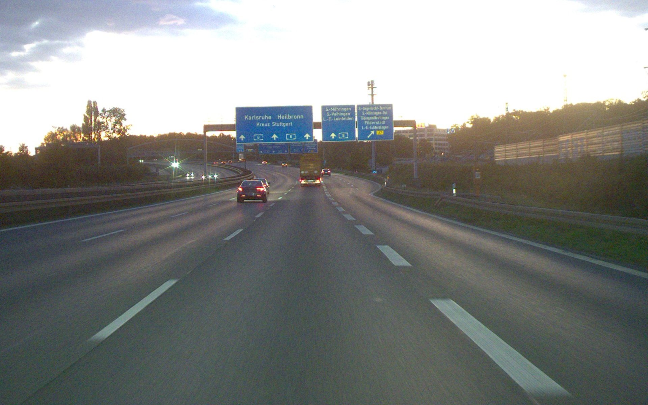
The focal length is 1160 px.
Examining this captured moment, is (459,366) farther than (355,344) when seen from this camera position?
No

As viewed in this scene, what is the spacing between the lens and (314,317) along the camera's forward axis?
1263 cm

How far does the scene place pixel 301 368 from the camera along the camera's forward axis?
30.5 ft

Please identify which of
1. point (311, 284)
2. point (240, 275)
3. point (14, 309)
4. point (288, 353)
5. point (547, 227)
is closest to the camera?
point (288, 353)

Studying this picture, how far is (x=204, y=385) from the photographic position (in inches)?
333

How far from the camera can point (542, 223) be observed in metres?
32.8

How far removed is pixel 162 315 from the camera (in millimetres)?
12760

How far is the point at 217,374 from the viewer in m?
9.03

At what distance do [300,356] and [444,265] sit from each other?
10.4 metres

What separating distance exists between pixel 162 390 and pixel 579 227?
71.0 ft

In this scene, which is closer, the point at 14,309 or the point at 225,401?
the point at 225,401

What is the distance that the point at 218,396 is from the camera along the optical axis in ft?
26.5

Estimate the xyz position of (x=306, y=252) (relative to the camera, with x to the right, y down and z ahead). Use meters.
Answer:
(-0.31, 1.09, 23.54)

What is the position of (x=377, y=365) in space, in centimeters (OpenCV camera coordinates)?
(46, 136, 950)

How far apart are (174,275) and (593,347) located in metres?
8.79

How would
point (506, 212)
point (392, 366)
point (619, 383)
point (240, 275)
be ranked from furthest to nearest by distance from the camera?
point (506, 212)
point (240, 275)
point (392, 366)
point (619, 383)

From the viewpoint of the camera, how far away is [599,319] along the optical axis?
12555mm

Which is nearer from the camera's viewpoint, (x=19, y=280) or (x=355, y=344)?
(x=355, y=344)

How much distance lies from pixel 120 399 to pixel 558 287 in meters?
9.52

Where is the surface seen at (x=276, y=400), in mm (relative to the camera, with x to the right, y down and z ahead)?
(-311, 1371, 7904)

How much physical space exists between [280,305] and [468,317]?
2.37 meters

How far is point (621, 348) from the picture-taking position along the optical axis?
413 inches

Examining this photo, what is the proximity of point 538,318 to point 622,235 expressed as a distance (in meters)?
13.9
